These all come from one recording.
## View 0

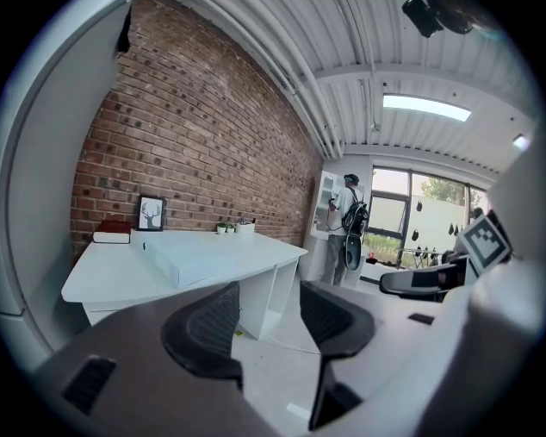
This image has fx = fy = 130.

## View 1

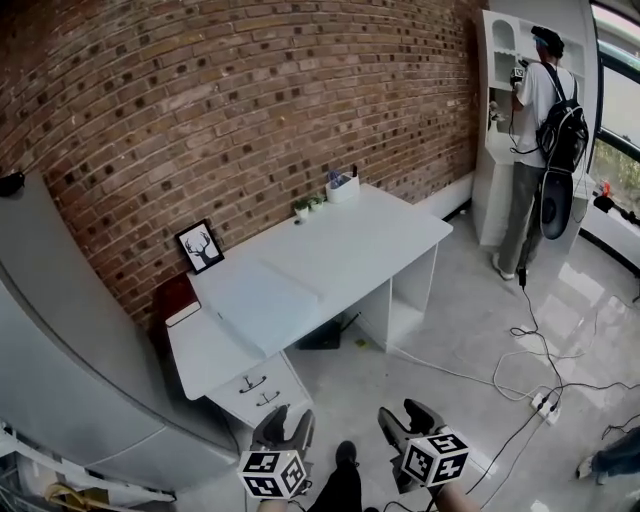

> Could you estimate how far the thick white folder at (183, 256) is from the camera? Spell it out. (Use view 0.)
thirty-three centimetres
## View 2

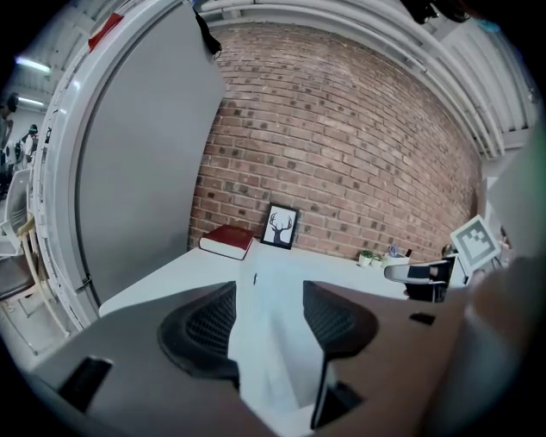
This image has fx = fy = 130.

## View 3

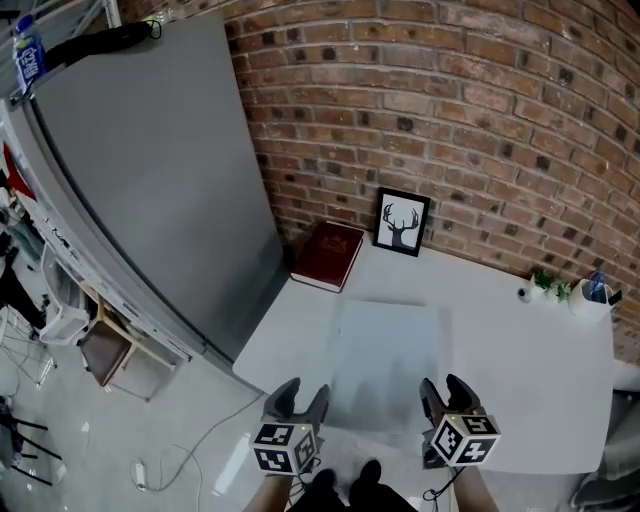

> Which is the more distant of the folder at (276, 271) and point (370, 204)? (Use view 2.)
point (370, 204)
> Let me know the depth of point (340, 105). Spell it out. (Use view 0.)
one hundred sixty-four centimetres
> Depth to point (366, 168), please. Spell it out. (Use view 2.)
sixty-one centimetres
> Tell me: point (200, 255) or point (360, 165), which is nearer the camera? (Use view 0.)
point (200, 255)
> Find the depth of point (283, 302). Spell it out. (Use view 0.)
one hundred seven centimetres
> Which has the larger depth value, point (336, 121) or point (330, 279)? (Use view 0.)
point (336, 121)
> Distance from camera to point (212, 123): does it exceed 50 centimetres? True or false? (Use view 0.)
true
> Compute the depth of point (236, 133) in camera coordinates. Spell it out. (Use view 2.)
sixty centimetres
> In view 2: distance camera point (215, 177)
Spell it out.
sixty-four centimetres
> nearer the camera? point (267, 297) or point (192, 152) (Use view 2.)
point (267, 297)
